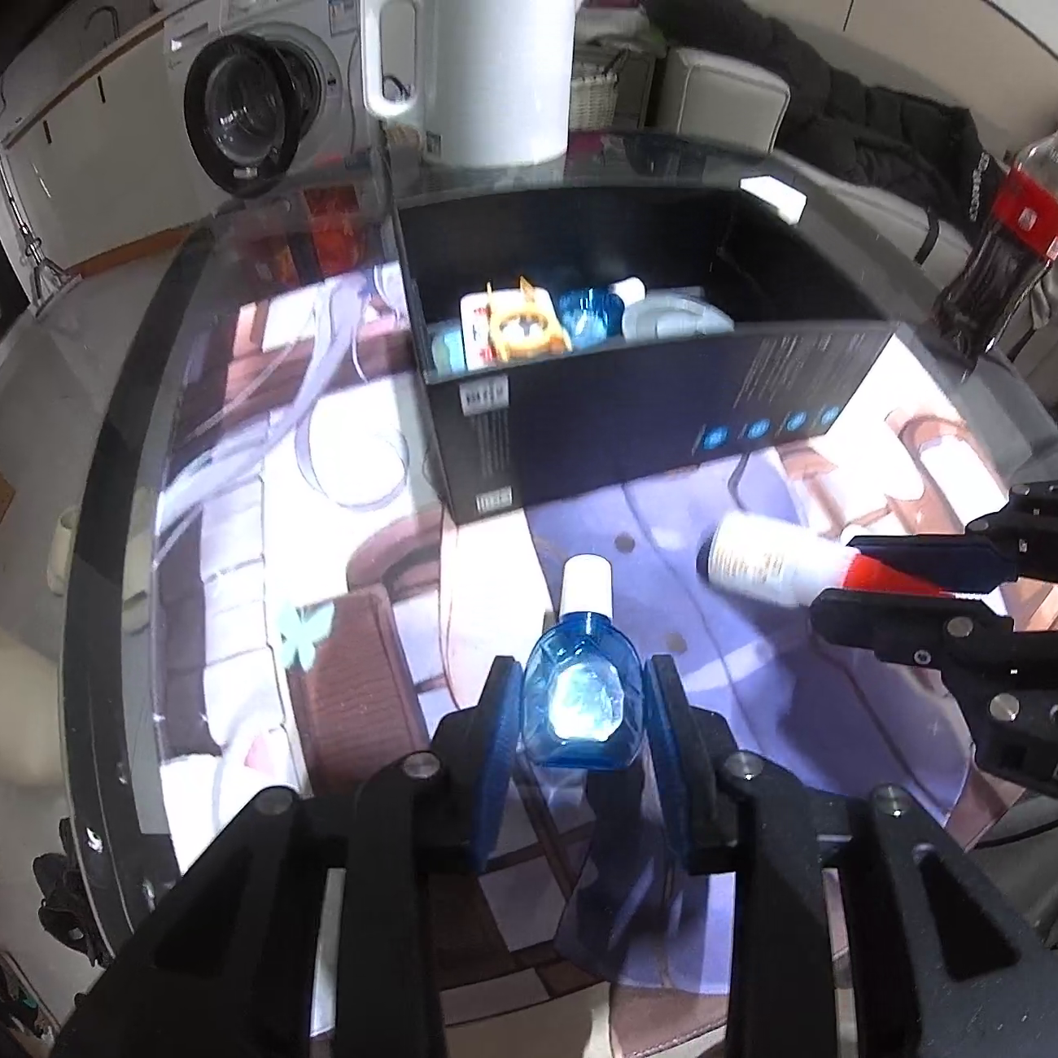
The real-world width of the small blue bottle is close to 3cm.
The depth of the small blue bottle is 11cm.
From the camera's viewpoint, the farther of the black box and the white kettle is the white kettle.
